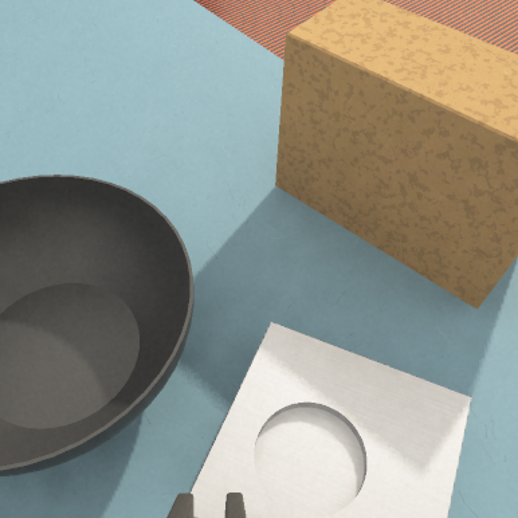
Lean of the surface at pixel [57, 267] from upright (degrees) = 50
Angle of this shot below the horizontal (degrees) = 53
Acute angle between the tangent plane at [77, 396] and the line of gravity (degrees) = 90
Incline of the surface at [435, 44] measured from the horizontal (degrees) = 0
